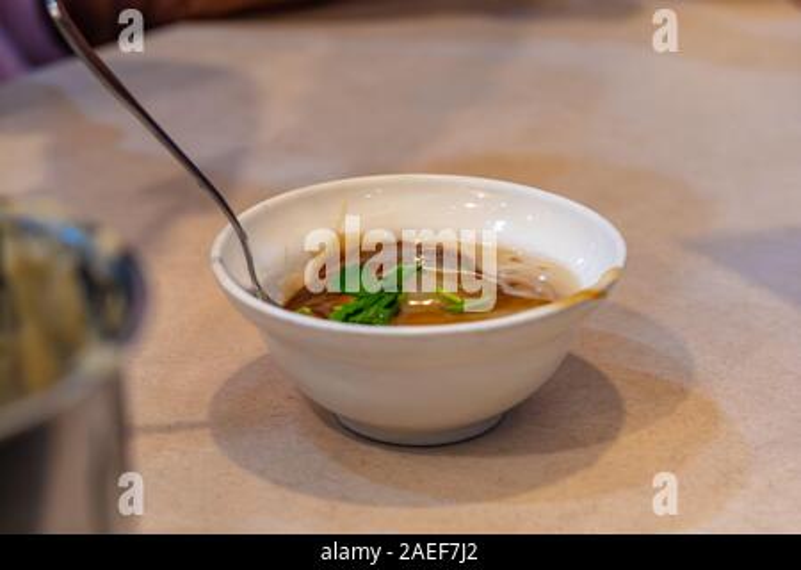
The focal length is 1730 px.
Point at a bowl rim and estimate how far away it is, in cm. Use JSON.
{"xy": [417, 330], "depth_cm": 45.0}
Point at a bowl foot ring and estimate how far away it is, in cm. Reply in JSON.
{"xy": [420, 435], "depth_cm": 48.6}
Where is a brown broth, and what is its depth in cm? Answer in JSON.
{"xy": [509, 294], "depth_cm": 49.9}
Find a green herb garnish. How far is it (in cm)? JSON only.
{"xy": [374, 300], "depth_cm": 49.0}
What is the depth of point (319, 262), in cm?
52.1
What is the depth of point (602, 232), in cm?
50.5
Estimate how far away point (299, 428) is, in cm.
50.1
